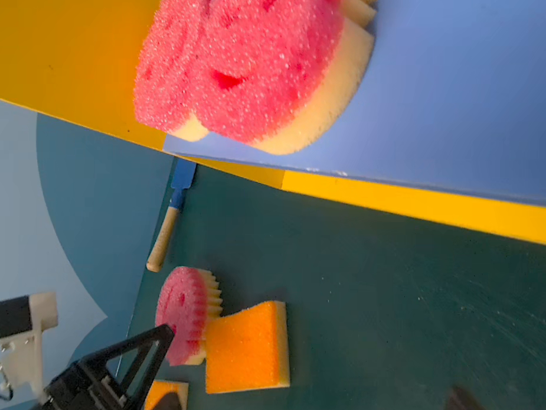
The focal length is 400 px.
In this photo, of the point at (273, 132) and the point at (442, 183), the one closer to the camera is the point at (442, 183).
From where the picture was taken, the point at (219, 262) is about 20.2 inches away.
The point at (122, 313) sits 29.5 inches from the camera.
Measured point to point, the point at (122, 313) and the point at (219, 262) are 13.0 inches apart.
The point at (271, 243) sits 17.2 inches from the camera.
